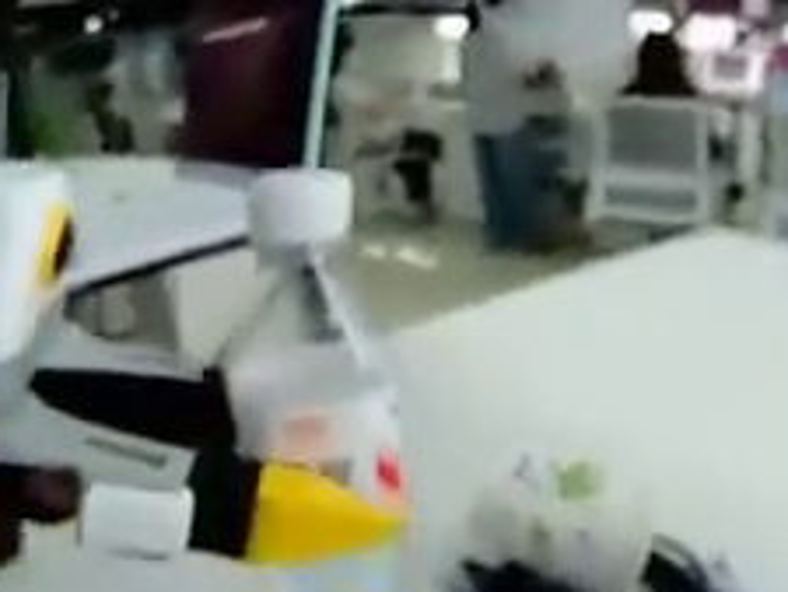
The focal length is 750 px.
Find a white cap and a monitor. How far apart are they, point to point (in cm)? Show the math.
White cap: at (299, 208), depth: about 21.2 cm
Monitor: at (260, 22), depth: about 65.3 cm
Gap across the image: about 33.2 cm
Depth gap = 65.3 - 21.2 = 44.1 cm
Distance = sqrt(gap across the image^2 + depth gap^2) = sqrt(33.2^2 + 44.1^2) = 55.2 cm
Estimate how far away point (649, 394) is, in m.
0.59
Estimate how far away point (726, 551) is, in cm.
39.9
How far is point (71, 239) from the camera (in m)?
0.21
